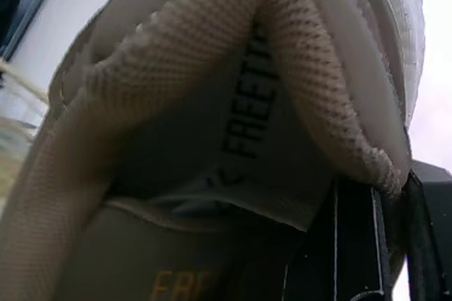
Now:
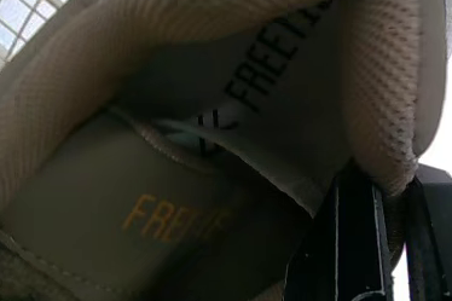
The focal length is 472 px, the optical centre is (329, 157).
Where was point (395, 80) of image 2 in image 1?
moved
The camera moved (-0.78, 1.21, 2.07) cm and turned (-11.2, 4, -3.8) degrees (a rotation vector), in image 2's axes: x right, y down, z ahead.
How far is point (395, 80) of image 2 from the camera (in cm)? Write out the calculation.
In image 1: it moved, so can't triangulate
Estimated depth ≈ 6.8 cm
